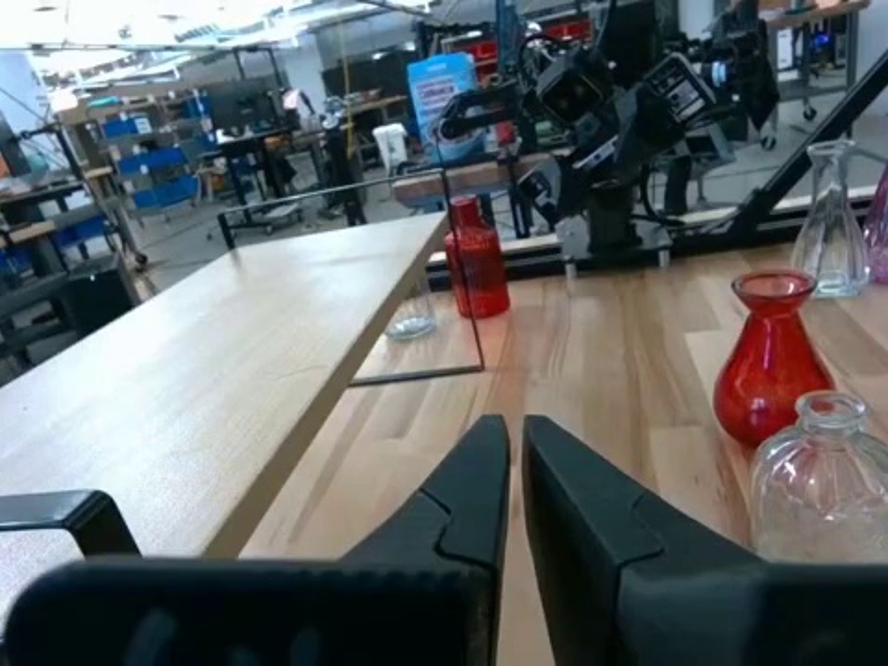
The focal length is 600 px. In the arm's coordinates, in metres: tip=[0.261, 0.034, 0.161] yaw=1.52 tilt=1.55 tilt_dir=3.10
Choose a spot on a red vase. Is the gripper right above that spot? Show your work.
Red vase: pixel (776, 370)
Spot straight below the gripper: below the image
Gap right in the image ≈ 0.143 m
Gap up in the image ≈ 0.214 m
Image right, in the arm's axes = (cos(yaw), sin(yaw)) = (cos(1.52), sin(1.52)) = (0.051, 0.999)
Image up, in the arm's axes = (-sin(yaw), cos(yaw)) = (-0.999, 0.051)
Move = gap right × image right + gap up × image up = 0.143 × (0.051, 0.999) + 0.214 × (-0.999, 0.051) = (-0.206, 0.154) m
New position = tip + move = (0.261, 0.034) + (-0.206, 0.154) = (0.055, 0.188) m
Distance to move = √((-0.206)² + 0.154²) = 0.257 m
Lined up (within 0.02 m)? 0.257 ≥ 0.02, so no
